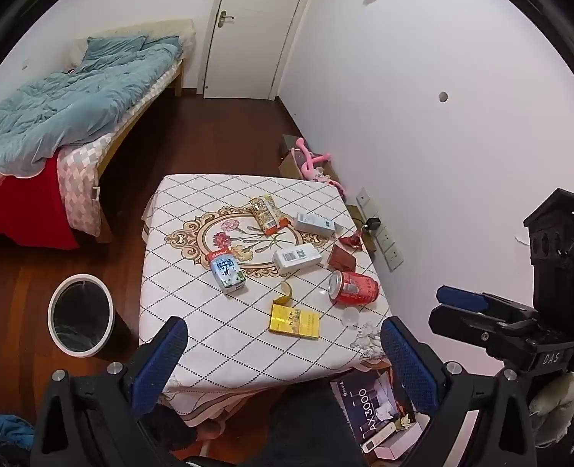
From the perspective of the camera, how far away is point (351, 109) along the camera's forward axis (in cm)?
121.9

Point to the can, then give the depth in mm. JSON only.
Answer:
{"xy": [354, 287], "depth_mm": 481}

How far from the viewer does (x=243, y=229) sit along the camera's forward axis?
57.4 cm

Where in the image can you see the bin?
(81, 315)

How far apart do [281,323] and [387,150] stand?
0.922 metres

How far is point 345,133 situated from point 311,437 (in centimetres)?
141.9

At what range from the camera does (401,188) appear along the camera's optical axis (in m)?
0.906

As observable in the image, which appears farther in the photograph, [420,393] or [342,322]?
[342,322]

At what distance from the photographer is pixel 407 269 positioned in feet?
2.840

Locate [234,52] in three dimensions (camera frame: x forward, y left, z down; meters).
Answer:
(1.880, 0.535, -1.925)

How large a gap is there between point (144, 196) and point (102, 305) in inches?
28.91

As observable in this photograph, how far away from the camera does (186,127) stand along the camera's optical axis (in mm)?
1676

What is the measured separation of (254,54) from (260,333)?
8.742 ft

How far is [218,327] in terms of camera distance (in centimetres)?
40.4

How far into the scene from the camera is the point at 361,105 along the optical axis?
3.703ft

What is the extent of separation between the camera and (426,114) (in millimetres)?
738

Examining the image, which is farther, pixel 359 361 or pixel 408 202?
pixel 408 202

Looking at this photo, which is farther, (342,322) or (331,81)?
(331,81)

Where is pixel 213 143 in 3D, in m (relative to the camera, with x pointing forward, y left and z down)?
(1.600, 0.545, -0.681)
